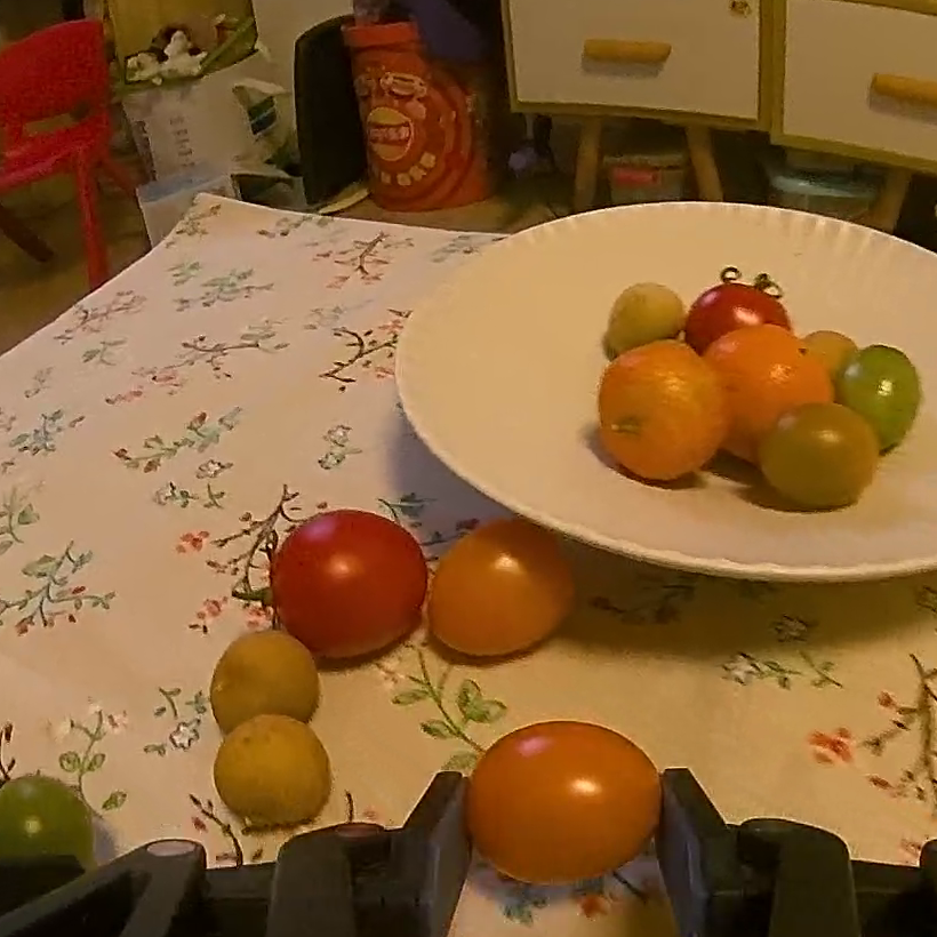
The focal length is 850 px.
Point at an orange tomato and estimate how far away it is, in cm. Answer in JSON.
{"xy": [566, 799], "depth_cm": 13.4}
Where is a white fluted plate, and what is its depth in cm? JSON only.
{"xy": [523, 459], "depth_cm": 22.0}
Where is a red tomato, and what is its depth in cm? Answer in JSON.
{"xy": [349, 582], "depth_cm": 20.0}
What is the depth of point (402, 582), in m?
0.21
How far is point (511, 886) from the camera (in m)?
0.17
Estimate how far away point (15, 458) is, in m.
0.30
